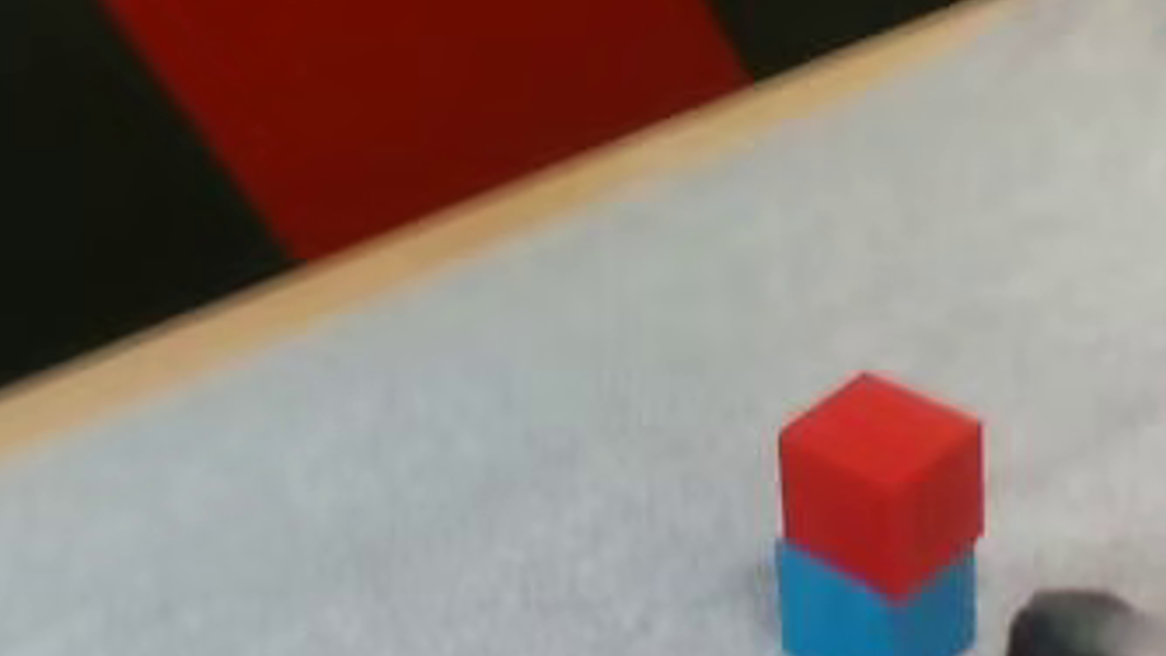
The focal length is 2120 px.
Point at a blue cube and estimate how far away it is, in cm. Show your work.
Pixel: (877, 619)
Edge pixels: (781, 620), (973, 634)
Apparent span = sqrt((973 - 781)**2 + (634 - 620)**2) = 193 px
Actual span ~ 5.1 cm
Distance from the camera = focal length * actual span / apparent span = 2120 * 5.1 / 193 = 56.0 cm
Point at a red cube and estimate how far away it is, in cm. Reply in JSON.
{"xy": [884, 479], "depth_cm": 53.0}
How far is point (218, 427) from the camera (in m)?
0.74
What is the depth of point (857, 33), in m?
1.28
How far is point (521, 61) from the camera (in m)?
1.18
